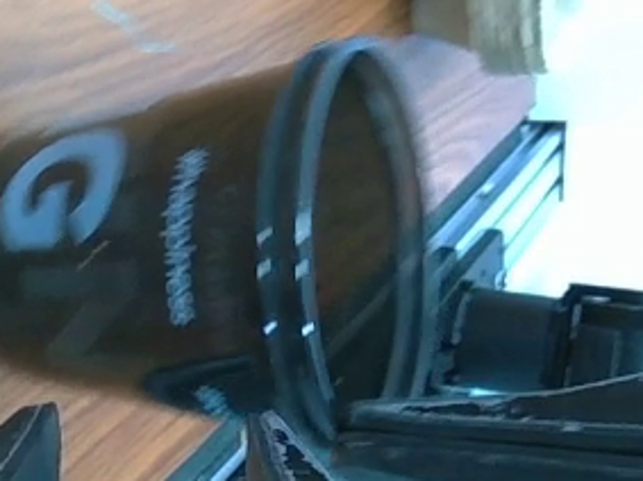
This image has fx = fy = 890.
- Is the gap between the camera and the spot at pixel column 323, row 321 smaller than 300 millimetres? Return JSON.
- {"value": true}
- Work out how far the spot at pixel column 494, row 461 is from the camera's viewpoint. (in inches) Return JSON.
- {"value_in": 5.8}
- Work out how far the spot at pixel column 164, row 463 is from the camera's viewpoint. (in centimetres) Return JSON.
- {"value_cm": 31.1}
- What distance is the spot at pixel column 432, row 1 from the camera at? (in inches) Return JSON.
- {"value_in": 18.1}
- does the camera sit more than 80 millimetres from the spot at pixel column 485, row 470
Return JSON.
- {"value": true}
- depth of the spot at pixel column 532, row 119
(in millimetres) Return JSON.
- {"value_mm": 807}
